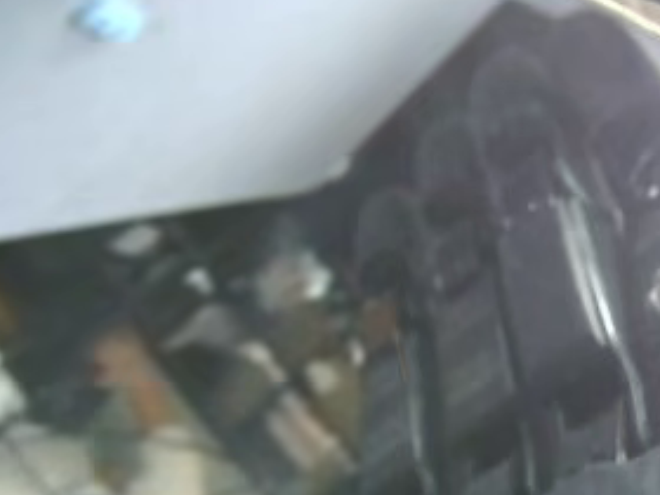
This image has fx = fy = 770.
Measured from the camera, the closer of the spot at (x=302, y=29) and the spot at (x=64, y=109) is the spot at (x=64, y=109).
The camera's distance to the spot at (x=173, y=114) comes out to 54.2 centimeters.
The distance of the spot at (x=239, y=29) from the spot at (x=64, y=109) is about 11.4 centimeters.
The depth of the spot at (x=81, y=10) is 40.3 centimeters.
